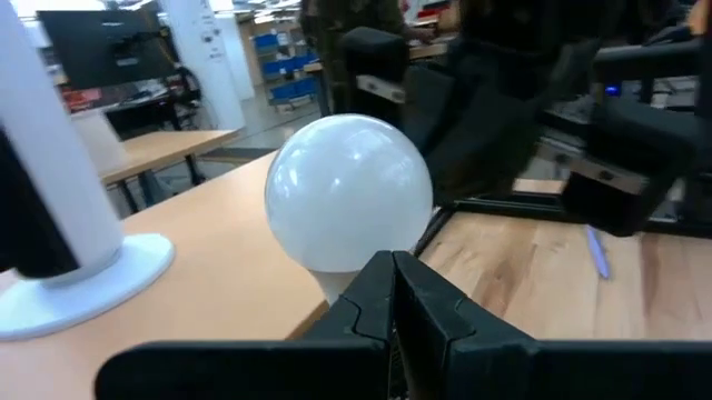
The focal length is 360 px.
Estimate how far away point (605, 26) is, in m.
0.161
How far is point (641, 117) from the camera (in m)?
0.151
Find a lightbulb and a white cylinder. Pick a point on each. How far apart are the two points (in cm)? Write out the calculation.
Lightbulb: pixel (347, 188), depth ≈ 12.1 cm
White cylinder: pixel (40, 131), depth ≈ 53.7 cm
Gap across the image ≈ 48.7 cm
Depth gap = 53.7 - 12.1 = 41.6 cm
Straight-line distance = √(gap across the image² + depth gap²) = √(48.7² + 41.6²) = 64.0 cm
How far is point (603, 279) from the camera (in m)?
0.463
